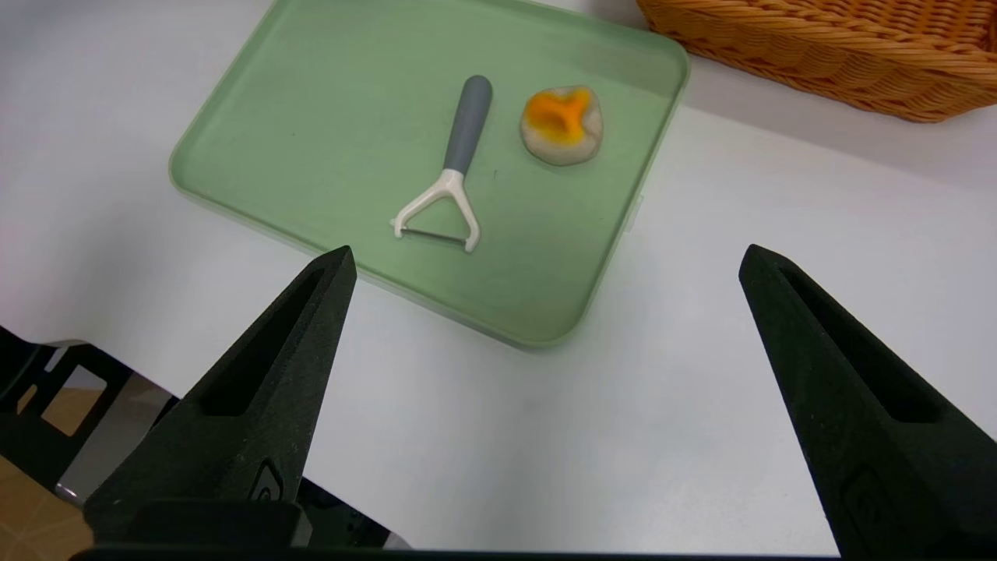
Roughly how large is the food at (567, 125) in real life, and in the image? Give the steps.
Real span: about 6.0 cm
Opposite edges: (520, 130), (602, 122)
Span in pixels = sqrt((602 - 520)^2 + (130 - 122)^2) = 82 px
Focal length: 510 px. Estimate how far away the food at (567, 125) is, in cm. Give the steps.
Distance = focal length * real span / span in pixels = 510 * 6.0 / 82 = 37.3 cm
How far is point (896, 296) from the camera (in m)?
0.324
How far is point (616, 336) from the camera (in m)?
0.343
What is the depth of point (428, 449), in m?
0.339
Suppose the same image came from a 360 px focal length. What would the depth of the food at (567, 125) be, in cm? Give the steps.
Distance = focal length * real span / span in pixels = 360 * 6.0 / 82 = 26.3 cm
